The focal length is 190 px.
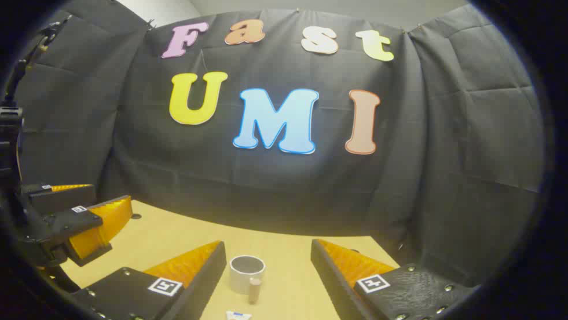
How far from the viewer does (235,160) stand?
79.6 cm

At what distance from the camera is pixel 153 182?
79.3cm

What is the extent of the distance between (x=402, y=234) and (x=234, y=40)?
1485 millimetres

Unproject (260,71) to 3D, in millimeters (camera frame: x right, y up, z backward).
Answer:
(-107, 498, -822)

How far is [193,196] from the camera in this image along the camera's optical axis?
0.796m

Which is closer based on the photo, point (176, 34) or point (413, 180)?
point (413, 180)

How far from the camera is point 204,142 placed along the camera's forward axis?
0.810 metres

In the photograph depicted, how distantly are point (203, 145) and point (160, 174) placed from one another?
0.987ft

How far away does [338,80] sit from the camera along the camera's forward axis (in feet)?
2.582

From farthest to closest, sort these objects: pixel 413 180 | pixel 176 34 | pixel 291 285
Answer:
1. pixel 176 34
2. pixel 413 180
3. pixel 291 285

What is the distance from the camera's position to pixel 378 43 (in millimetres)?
793

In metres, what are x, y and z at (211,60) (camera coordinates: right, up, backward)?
(-0.396, 0.635, -0.845)

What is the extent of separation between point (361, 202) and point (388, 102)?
544 mm

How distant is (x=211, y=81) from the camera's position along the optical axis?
838 mm

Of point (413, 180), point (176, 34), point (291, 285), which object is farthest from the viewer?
point (176, 34)

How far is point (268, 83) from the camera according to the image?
0.813m

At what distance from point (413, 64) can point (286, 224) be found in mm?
1158

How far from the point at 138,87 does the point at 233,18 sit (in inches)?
32.46

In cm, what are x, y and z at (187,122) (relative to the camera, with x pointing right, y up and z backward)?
(-47.5, 21.4, -82.4)

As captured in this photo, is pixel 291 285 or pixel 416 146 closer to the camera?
pixel 291 285

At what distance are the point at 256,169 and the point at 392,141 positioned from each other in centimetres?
61.9

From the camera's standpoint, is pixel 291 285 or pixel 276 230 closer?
pixel 291 285

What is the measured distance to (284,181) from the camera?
2.538 ft
